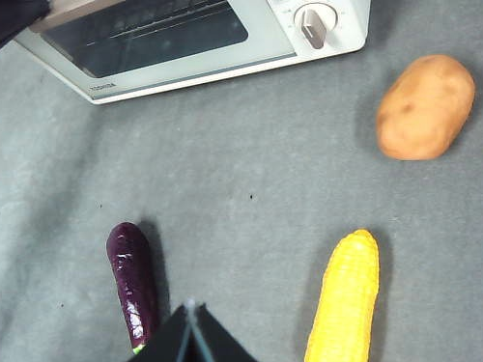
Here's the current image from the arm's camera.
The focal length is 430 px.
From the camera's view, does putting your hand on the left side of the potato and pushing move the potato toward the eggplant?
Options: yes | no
no
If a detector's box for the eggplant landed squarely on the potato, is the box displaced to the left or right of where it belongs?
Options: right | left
right
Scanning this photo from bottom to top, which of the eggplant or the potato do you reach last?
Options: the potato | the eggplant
the potato
